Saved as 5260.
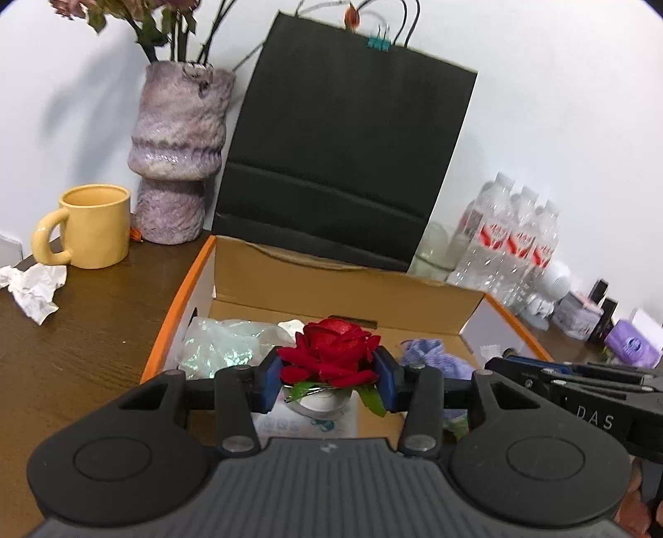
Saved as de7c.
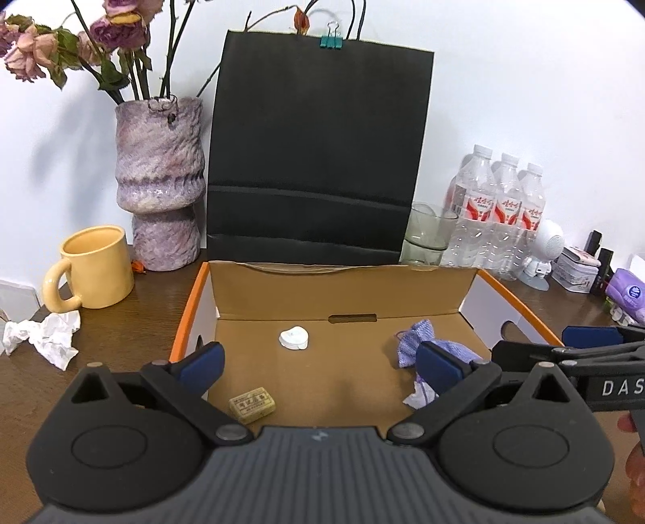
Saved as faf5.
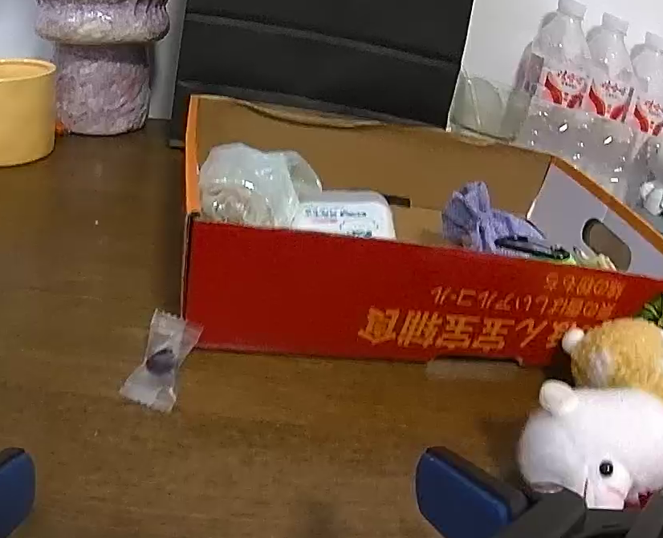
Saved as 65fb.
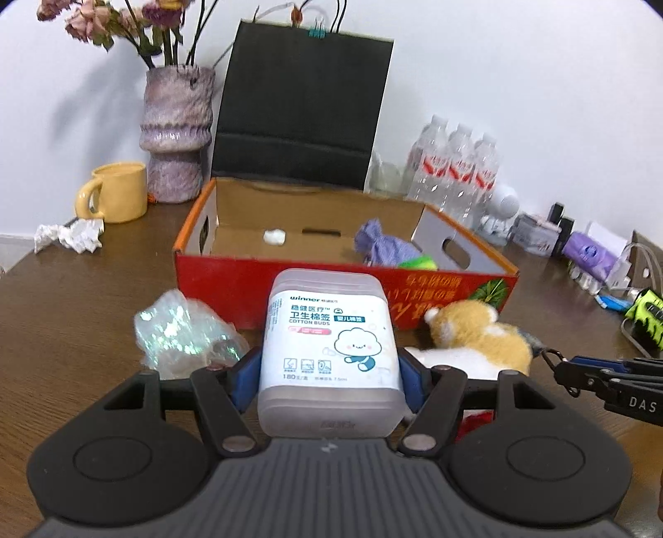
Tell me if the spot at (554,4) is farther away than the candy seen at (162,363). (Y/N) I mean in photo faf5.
Y.
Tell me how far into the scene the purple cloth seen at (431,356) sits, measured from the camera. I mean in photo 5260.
Roughly 23.1 cm.
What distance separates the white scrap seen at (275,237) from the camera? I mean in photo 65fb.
Roughly 39.9 cm.
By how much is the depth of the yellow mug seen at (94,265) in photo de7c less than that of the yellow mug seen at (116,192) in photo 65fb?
8.6 cm.
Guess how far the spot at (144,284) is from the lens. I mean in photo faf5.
Roughly 32.8 cm.
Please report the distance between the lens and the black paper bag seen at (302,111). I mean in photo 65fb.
Roughly 43.2 cm.
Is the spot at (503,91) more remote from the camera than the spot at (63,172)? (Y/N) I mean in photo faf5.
Y.
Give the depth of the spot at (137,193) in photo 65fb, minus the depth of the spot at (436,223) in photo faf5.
-10.7 cm.
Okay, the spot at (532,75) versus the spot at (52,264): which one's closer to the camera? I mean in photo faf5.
The spot at (52,264).
